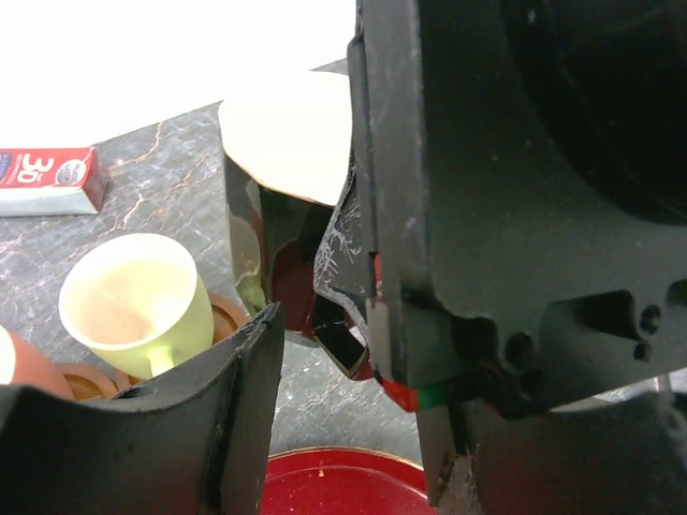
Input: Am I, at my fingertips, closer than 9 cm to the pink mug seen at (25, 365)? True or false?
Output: False.
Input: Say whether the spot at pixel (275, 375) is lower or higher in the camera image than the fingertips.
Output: Lower.
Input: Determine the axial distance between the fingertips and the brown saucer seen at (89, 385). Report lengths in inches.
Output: ~2.1 in.
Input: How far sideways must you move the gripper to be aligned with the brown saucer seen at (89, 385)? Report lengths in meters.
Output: 0.200 m left.
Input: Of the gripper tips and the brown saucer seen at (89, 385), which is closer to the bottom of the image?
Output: The brown saucer seen at (89, 385).
